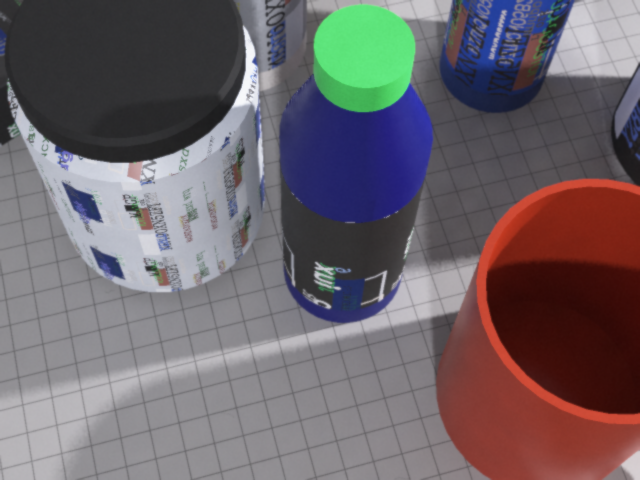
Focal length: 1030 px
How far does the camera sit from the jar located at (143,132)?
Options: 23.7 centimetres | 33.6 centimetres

33.6 centimetres

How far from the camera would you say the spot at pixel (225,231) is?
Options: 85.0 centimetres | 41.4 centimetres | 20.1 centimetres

41.4 centimetres

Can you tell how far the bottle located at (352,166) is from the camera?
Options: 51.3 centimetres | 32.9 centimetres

32.9 centimetres

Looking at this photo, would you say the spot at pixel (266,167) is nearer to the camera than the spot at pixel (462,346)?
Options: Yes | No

No

